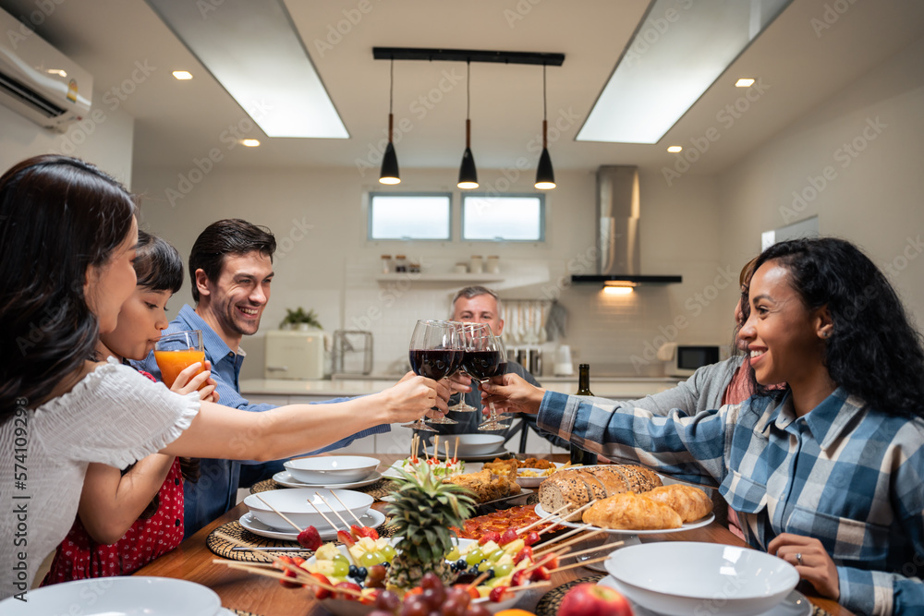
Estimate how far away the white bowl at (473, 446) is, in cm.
205.1
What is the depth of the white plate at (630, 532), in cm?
111.7
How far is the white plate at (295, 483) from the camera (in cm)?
167.3
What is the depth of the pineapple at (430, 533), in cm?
81.0
